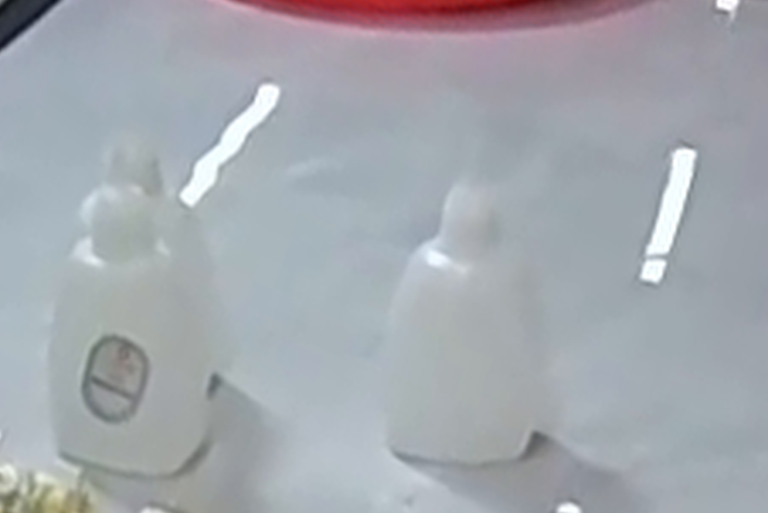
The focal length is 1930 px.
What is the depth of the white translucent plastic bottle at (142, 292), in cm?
55.1
